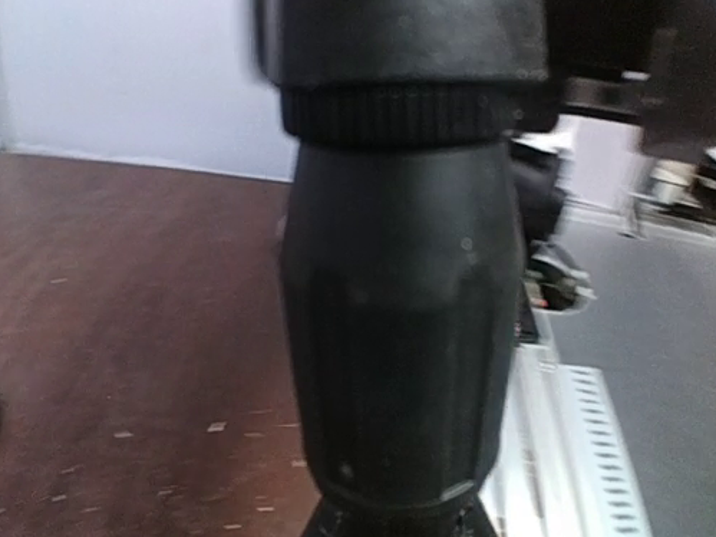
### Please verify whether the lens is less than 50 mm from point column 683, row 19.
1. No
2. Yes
1. No

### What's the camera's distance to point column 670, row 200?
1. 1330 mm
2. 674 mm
2. 674 mm

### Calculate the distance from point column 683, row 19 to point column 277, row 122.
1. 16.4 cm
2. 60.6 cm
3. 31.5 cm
2. 60.6 cm

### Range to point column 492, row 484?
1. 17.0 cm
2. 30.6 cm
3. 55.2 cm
2. 30.6 cm

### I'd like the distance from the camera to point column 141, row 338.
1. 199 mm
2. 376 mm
2. 376 mm

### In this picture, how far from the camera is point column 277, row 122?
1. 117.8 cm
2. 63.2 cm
2. 63.2 cm

